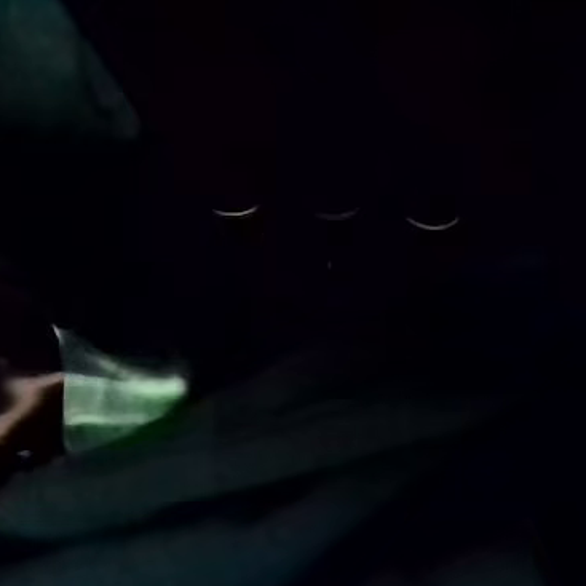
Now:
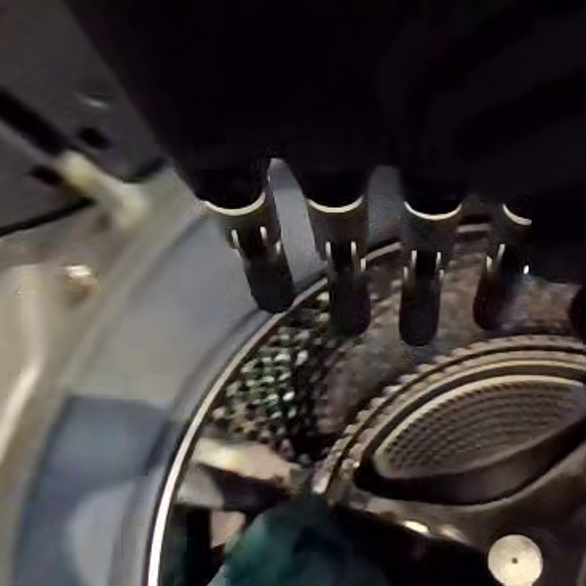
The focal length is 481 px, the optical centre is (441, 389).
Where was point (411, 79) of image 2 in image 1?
moved
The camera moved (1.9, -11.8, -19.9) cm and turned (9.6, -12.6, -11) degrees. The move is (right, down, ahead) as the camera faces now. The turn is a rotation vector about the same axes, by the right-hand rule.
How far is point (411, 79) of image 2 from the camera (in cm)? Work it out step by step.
In image 1: it moved, so can't triangulate
Depth: about 7.2 cm
